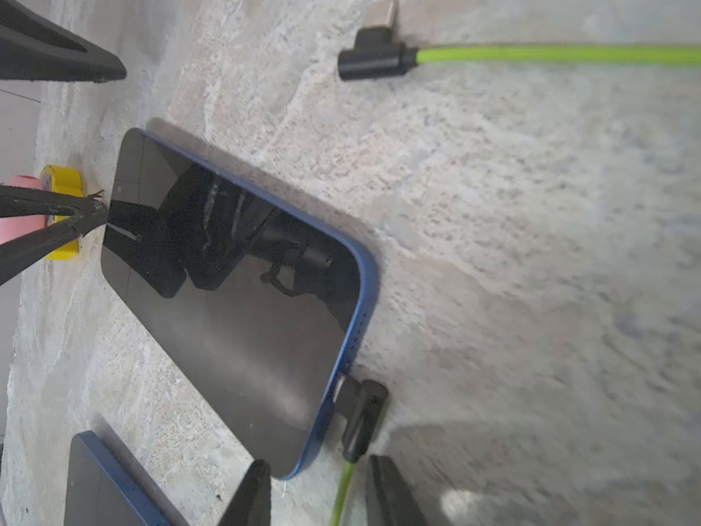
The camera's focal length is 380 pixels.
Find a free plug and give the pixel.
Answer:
(373, 56)
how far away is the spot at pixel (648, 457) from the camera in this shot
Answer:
7.1 centimetres
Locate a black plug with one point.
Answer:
(359, 414)
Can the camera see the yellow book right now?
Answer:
No
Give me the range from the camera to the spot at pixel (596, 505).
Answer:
7.5 centimetres
